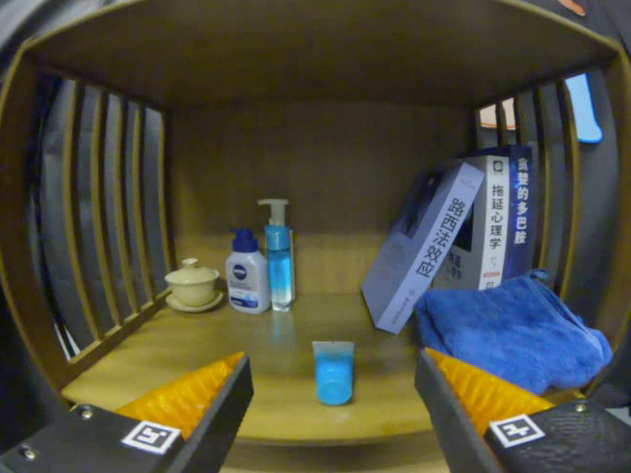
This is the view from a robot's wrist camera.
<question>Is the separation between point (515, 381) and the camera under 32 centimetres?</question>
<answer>yes</answer>
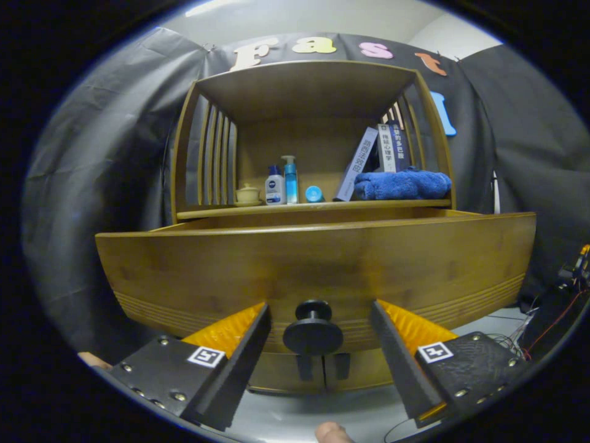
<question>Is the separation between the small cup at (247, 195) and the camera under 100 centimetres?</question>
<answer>yes</answer>
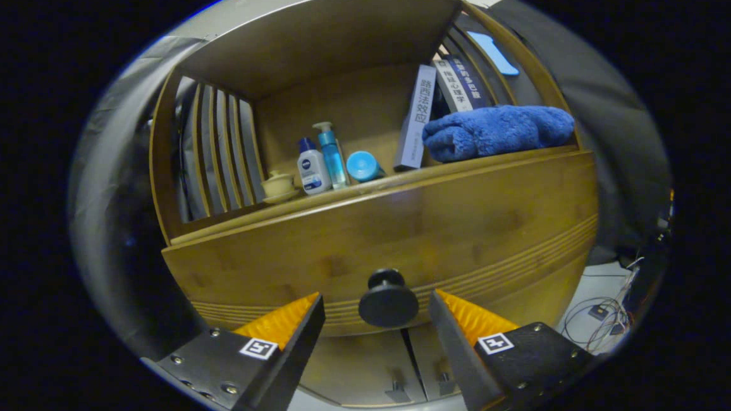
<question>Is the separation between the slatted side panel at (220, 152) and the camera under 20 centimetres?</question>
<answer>no</answer>
